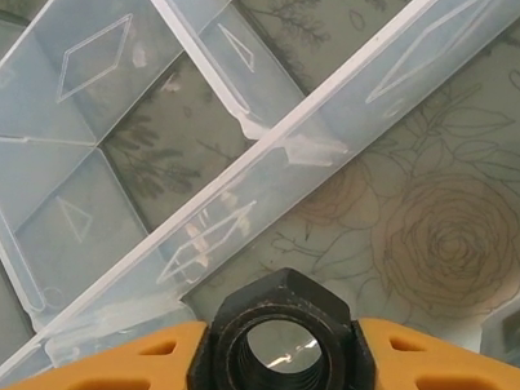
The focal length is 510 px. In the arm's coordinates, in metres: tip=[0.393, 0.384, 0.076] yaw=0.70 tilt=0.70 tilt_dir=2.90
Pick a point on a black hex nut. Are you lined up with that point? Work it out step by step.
Black hex nut: pixel (281, 298)
Spot straight below the gripper: (371, 295)
Error right in the picture ≈ 0.005 m (measured parallel to the ground, though from here the point appears left of the landing spot)
Error up in the picture ≈ 0.010 m
Picture right, in the arm's axes = (cos(yaw), sin(yaw)) = (cos(0.70), sin(0.70)) = (0.765, 0.644)
Picture up, in the arm's axes = (-sin(yaw), cos(yaw)) = (-0.644, 0.765)
Move = error right · picture right + error up · picture up = 0.005 · (0.765, 0.644) + 0.010 · (-0.644, 0.765) = (-0.003, 0.011) m
Target = tip + move = (0.393, 0.384) + (-0.003, 0.011) = (0.390, 0.395) m
Length of the move = √((-0.003)² + 0.011²) = 0.011 m
Lined up (within 0.02 m)? 0.011 < 0.02, so yes
